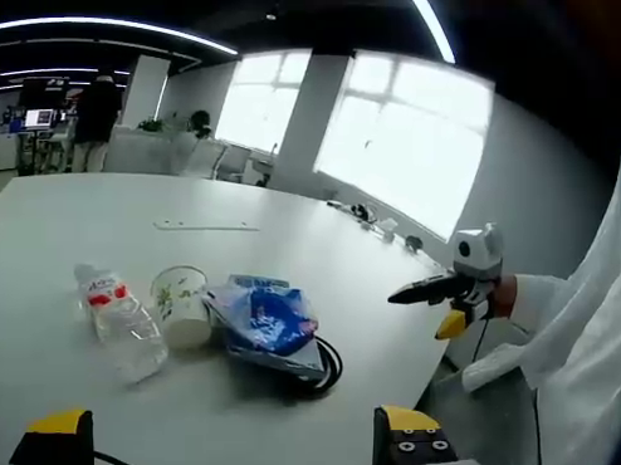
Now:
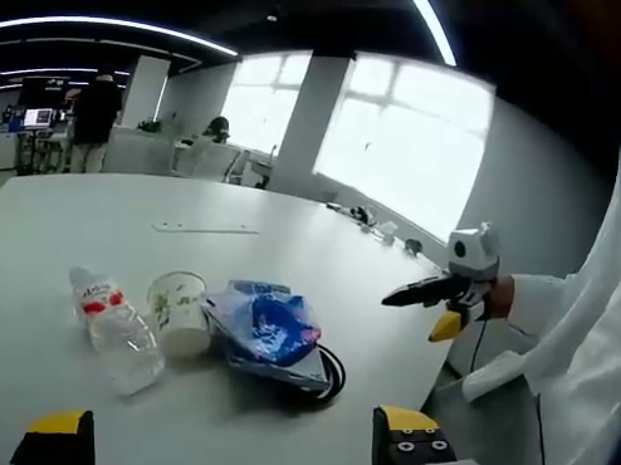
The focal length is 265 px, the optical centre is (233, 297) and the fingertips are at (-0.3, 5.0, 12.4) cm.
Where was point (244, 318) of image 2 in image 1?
[243, 309]
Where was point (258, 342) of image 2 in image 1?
[256, 332]
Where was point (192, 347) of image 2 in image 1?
[194, 338]
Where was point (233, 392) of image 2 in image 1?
[233, 381]
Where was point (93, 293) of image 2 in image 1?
[99, 286]
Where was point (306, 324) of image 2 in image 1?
[303, 317]
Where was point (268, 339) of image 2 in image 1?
[266, 330]
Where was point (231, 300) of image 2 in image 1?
[231, 293]
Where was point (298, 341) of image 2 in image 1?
[296, 332]
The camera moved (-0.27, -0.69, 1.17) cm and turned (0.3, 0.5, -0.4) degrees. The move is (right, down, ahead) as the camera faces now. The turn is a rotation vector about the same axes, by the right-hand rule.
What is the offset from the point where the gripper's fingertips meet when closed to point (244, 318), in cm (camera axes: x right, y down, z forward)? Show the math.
In image 1: (243, 309)
Lens distortion: small
Without the rotation = (243, 309) rotated by (-0.3, -0.5, 0.4) degrees = (241, 310)
Parallax in y = 310 − 318 = -8 px, too small to triangulate
Depth by eye ≈ 25.1 cm
Right of the camera = (x − centre x) × depth / focal length = (244 − 233) × 25.1 / 265 = 1.0 cm
Down from the camera = (y − centre y) × depth / focal length = (318 − 297) × 25.1 / 265 = 2.0 cm
Offset = (right, down, depth) − fingertips = (1.0, 2.0, 25.1) − (-0.3, 5.0, 12.4) = (1.3, -3.0, 12.7) cm
Between the fingers? no
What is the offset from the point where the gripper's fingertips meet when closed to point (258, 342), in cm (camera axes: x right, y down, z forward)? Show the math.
In image 1: (256, 332)
Lens distortion: small
Without the rotation = (256, 332) rotated by (-0.3, -0.5, 0.4) degrees = (253, 334)
Parallax in y = 334 − 342 = -8 px, too small to triangulate
Depth by eye ≈ 26.1 cm
Right of the camera = (x − centre x) × depth / focal length = (258 − 233) × 26.1 / 265 = 2.5 cm
Down from the camera = (y − centre y) × depth / focal length = (342 − 297) × 26.1 / 265 = 4.4 cm
Offset = (right, down, depth) − fingertips = (2.5, 4.4, 26.1) − (-0.3, 5.0, 12.4) = (2.8, -0.6, 13.7) cm
Between the fingers? no
